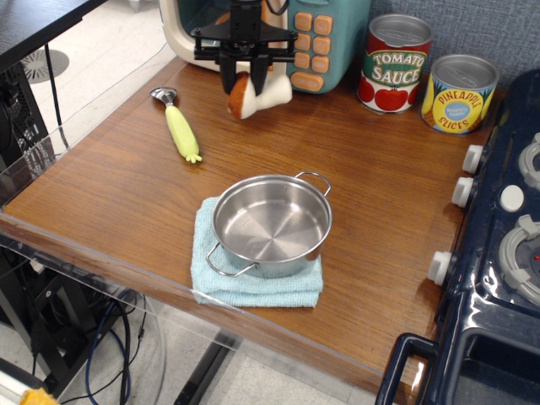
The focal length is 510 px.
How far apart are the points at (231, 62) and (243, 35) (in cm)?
2.9
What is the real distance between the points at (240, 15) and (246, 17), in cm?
0.6
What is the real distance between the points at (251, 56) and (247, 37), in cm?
2.5
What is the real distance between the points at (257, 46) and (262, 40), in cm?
2.5
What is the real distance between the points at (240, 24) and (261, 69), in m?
0.05
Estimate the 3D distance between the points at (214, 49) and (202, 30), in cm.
2.2
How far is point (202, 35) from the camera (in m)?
0.49
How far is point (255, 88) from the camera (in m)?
0.53
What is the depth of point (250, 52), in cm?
50.8
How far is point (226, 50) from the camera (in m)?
0.50
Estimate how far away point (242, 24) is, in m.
0.48
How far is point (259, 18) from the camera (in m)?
0.47
